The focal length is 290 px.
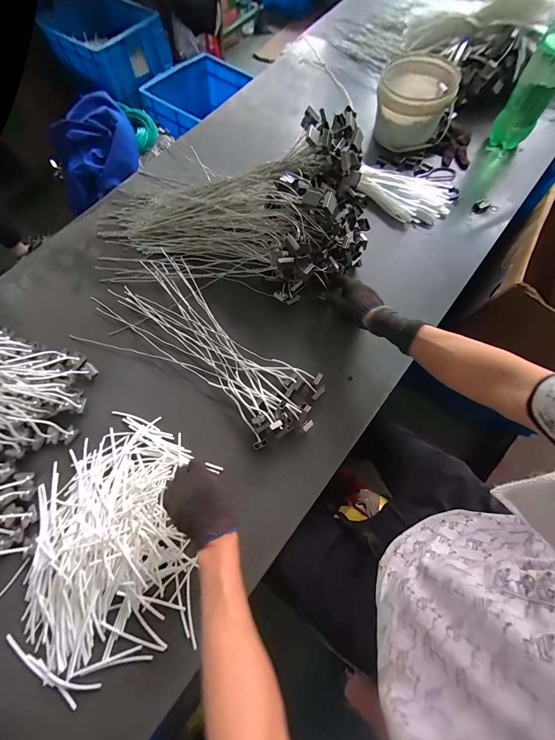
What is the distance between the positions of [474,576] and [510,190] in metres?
1.10

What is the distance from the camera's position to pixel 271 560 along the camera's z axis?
0.57 metres

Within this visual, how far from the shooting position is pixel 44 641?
19.28 inches

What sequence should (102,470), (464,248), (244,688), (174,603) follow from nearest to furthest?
(244,688), (174,603), (102,470), (464,248)

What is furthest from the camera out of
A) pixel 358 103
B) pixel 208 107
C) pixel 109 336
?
pixel 208 107

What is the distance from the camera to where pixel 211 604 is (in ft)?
1.21

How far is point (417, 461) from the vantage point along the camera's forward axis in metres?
0.62

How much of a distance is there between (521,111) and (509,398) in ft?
3.09

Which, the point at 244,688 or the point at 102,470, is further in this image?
the point at 102,470

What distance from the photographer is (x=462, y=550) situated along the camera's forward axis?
367 millimetres

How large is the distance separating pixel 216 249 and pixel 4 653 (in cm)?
88.4

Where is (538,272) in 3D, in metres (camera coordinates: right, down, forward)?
(0.915, -0.343, 1.005)

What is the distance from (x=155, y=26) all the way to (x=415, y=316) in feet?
7.24

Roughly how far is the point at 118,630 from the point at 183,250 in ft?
2.66

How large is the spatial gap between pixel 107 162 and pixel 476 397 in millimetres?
1402

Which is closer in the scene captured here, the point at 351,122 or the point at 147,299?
the point at 351,122

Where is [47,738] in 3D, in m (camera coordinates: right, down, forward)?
(-0.343, 0.549, 0.427)

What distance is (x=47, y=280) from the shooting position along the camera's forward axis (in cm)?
80.1

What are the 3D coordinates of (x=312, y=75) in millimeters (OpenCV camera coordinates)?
(150, -1266, 1233)

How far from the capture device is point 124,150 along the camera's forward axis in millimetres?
1100

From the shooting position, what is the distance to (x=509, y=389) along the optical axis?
406mm

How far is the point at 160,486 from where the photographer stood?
56.0 centimetres

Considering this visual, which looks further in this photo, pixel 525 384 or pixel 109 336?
pixel 109 336
